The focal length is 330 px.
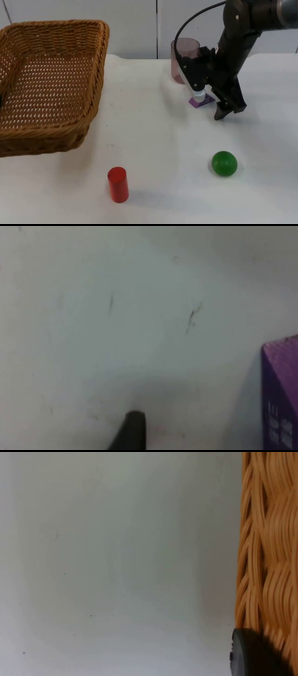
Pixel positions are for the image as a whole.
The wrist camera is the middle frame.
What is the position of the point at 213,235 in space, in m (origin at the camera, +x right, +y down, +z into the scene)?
(0.021, -0.033, 0.106)

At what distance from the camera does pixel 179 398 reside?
0.404 ft

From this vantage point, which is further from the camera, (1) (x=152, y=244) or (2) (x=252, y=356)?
(2) (x=252, y=356)

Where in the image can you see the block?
[289, 398]

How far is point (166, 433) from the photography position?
12.6 cm

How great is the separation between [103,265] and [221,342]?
0.167ft

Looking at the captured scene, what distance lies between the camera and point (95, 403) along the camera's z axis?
113 millimetres

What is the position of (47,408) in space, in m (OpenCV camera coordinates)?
(-0.034, 0.024, 0.109)

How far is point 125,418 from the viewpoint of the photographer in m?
0.11

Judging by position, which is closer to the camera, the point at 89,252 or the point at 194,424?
the point at 89,252

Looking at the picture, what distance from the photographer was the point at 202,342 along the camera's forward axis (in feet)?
0.39

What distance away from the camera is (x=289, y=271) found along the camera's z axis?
0.390 feet

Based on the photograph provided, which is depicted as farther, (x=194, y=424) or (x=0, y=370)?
(x=194, y=424)

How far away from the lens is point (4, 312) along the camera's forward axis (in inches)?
3.74

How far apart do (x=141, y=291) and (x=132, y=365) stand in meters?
0.03

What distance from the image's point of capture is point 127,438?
0.09 meters

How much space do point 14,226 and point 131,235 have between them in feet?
0.11

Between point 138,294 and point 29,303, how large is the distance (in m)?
0.03
